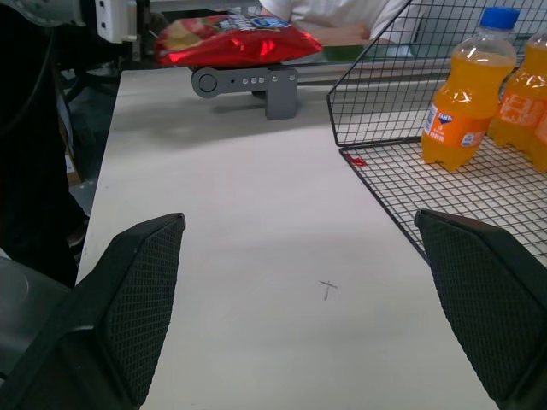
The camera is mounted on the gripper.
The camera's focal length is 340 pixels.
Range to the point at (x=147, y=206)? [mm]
It's roughly 324 mm from the lens.
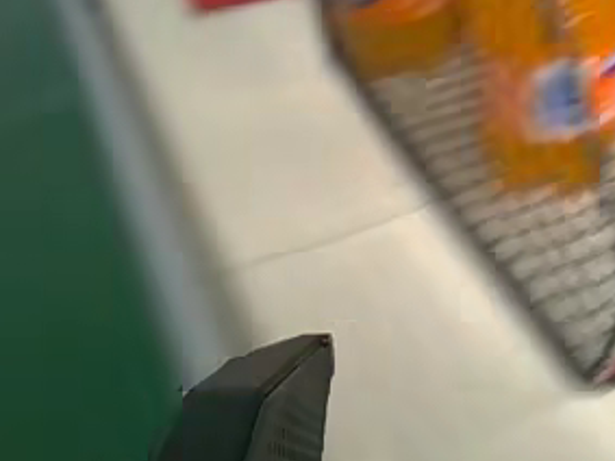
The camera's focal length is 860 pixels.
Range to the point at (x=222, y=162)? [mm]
It's roughly 392 mm from the lens.
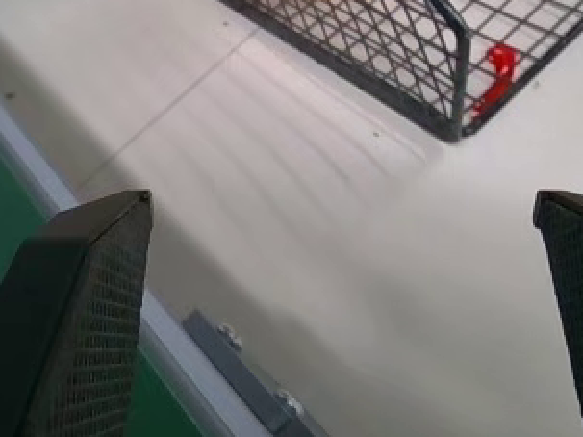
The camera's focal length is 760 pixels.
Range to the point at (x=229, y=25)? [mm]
It's roughly 333 mm from the lens.
